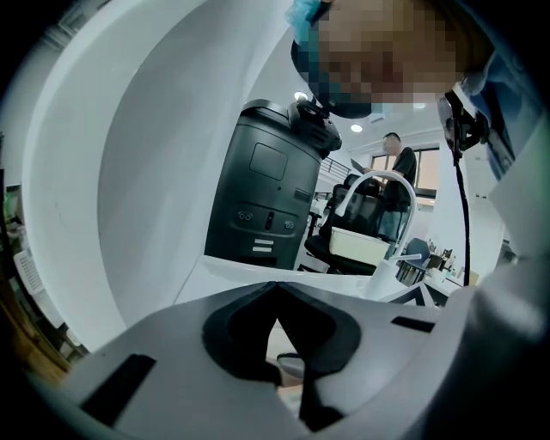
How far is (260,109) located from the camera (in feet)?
1.37

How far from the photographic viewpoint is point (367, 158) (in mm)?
5188

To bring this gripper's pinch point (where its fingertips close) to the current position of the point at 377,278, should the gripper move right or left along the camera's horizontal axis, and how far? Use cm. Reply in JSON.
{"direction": "right", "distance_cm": 25.3}

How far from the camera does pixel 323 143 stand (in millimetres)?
552

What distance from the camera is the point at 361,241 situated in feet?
2.08

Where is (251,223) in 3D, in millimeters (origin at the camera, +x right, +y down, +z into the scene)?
(-103, 14, 537)

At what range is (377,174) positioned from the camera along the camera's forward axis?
31.4cm

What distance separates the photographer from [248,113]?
0.43 metres

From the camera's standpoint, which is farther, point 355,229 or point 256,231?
point 355,229

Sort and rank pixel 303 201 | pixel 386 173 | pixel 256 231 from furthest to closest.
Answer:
pixel 303 201, pixel 256 231, pixel 386 173

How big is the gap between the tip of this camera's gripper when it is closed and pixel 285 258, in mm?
582

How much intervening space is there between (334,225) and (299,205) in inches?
26.19

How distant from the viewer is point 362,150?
16.896ft

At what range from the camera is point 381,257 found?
0.60m

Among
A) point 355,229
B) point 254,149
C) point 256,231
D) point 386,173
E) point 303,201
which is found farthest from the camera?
point 355,229

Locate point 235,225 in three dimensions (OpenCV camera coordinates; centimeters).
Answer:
(-16.6, 2.4, 51.4)

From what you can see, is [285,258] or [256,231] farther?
[285,258]

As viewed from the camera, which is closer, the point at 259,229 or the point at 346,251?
the point at 259,229

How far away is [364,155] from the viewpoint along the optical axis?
528.8 cm

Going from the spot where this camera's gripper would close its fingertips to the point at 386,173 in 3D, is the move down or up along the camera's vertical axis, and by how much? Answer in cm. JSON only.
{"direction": "up", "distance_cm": 18.6}

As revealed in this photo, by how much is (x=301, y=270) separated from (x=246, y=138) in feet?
3.81

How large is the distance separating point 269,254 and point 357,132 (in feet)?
22.17

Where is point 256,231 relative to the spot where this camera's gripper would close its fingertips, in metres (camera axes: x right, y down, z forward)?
(-0.091, -0.002, 0.443)

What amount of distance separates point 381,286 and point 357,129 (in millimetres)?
6613

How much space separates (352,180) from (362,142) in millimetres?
6118

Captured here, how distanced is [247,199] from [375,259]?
749 millimetres

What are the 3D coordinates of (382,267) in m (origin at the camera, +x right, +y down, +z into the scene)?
(0.270, 0.121, 0.261)
